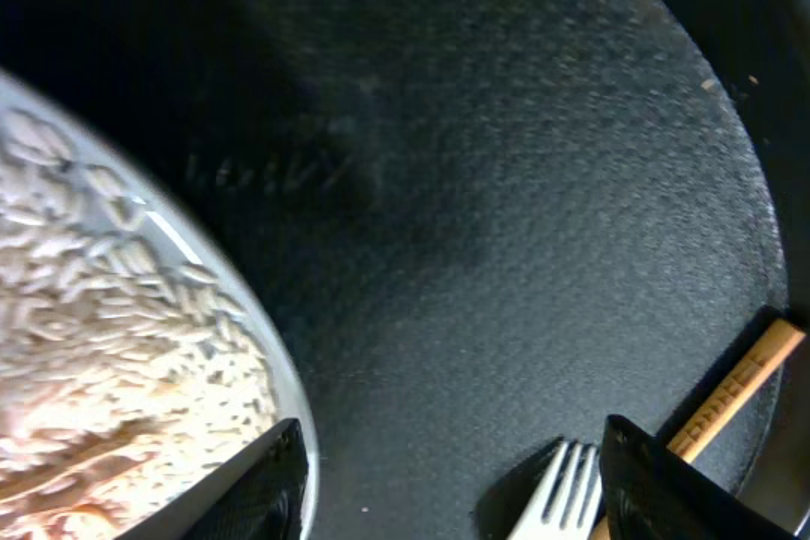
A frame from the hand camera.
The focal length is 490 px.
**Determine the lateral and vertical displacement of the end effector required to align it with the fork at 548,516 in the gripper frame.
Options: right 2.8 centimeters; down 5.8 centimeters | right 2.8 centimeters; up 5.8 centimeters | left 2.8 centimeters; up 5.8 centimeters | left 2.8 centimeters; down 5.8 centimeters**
right 2.8 centimeters; down 5.8 centimeters

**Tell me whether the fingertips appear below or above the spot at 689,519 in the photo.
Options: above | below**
above

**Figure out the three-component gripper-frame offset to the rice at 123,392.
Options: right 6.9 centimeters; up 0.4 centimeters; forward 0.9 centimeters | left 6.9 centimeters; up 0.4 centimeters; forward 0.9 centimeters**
left 6.9 centimeters; up 0.4 centimeters; forward 0.9 centimeters

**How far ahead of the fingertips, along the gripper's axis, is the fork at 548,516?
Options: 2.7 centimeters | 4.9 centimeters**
2.7 centimeters

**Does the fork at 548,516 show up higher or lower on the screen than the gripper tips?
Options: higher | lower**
lower

